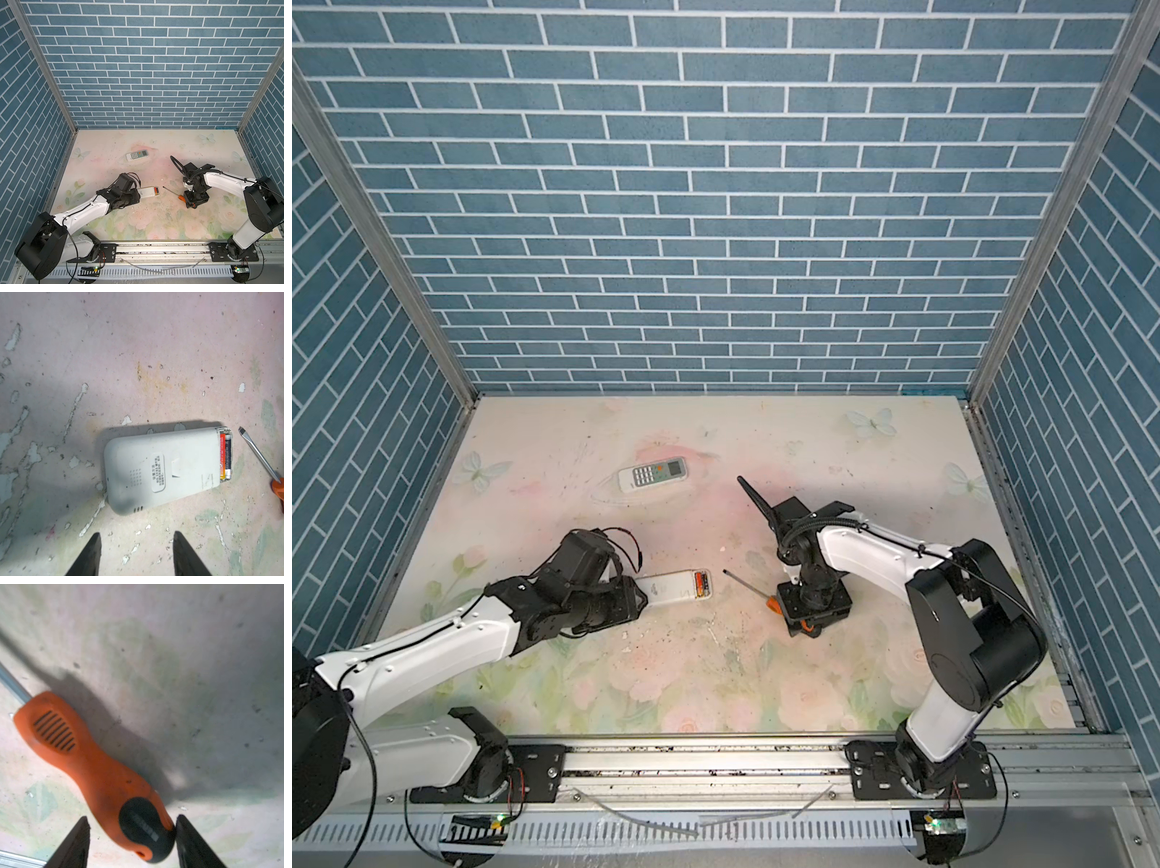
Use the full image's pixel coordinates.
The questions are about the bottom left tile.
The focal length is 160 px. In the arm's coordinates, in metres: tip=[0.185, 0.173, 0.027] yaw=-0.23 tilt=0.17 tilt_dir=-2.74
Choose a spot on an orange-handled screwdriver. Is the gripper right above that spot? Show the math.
Orange-handled screwdriver: pixel (71, 751)
Going straight down, the gripper lands at: (131, 797)
Offset right in the image ≈ -0.024 m
Offset up in the image ≈ 0.050 m
Image right, in the arm's axes = (cos(yaw), sin(yaw)) = (cos(-0.23), sin(-0.23)) = (0.974, -0.228)
Image up, in the arm's axes = (-sin(yaw), cos(yaw)) = (0.228, 0.974)
Move = offset right * image right + offset up * image up = -0.024 * (0.974, -0.228) + 0.050 * (0.228, 0.974) = (-0.012, 0.054) m
New position = tip + move = (0.185, 0.173) + (-0.012, 0.054) = (0.173, 0.227) m
Length of the move = sqrt((-0.012)^2 + 0.054^2) = 0.055 m
Lined up (within 0.02 m)? 0.055 >= 0.02, so no
